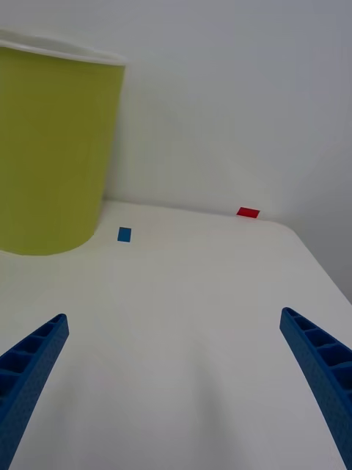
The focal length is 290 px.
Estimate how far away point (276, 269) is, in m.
0.456
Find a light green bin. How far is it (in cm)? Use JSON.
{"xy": [52, 146], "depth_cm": 29.2}
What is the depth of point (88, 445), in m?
0.214
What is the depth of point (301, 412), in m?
0.268
